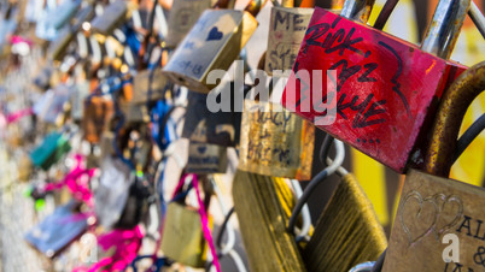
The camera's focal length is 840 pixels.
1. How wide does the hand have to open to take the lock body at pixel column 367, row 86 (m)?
0.045 metres.
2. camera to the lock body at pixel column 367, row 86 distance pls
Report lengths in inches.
10.2 inches.
